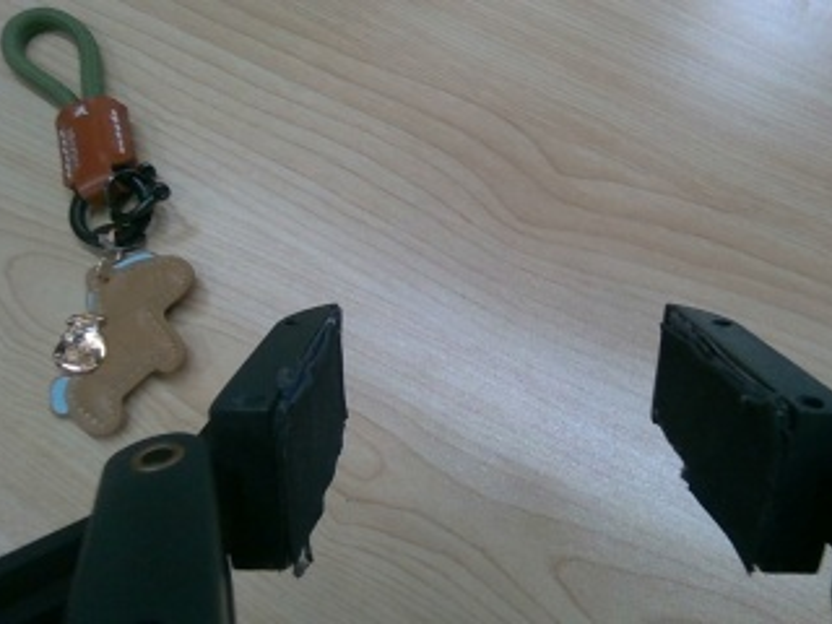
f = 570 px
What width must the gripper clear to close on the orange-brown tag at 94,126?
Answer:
2.5 cm
